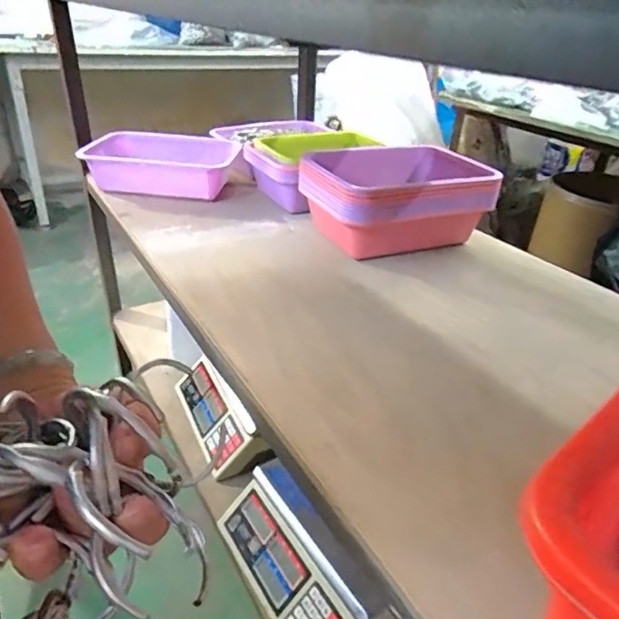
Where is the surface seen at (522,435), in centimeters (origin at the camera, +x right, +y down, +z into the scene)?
(20.8, 12.4, 49.6)

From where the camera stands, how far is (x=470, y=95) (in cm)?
148.9

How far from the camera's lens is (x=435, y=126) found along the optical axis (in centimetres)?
173.1

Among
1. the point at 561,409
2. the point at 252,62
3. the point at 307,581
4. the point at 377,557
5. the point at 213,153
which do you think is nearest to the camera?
the point at 377,557

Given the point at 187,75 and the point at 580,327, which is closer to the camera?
the point at 580,327

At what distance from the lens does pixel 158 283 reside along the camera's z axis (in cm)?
74.8

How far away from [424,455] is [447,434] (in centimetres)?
4.1

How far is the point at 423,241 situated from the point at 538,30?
667 mm

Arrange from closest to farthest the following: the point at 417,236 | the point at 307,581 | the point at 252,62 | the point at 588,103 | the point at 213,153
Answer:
1. the point at 307,581
2. the point at 417,236
3. the point at 213,153
4. the point at 588,103
5. the point at 252,62

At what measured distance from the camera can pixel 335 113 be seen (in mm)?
2260

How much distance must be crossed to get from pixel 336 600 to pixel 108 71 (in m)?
2.23

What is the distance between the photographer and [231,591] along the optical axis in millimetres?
872

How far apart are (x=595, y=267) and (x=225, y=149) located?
83.3 cm

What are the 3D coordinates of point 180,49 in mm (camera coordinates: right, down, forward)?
(-549, -1105, 2155)

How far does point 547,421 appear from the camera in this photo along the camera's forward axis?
0.51m

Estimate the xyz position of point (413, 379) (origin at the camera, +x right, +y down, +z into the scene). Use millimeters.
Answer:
(120, 80, 583)

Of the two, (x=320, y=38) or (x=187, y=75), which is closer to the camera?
(x=320, y=38)

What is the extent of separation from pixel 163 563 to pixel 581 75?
0.95 m

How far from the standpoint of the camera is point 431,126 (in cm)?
175.1

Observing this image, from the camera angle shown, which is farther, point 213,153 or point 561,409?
point 213,153

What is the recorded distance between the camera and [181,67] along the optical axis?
2156 millimetres

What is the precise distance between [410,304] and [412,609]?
1.435ft

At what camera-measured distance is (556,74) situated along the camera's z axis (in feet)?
0.60
